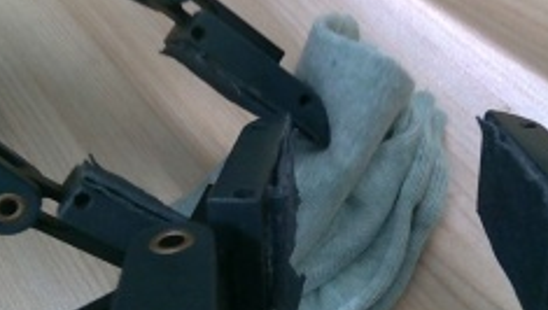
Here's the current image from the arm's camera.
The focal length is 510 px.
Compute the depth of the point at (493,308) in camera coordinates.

124 mm.

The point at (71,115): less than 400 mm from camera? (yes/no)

Yes.

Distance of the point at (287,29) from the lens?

174 mm.

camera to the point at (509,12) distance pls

150 mm.

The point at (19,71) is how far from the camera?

205 mm.

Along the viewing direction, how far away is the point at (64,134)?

187 mm.

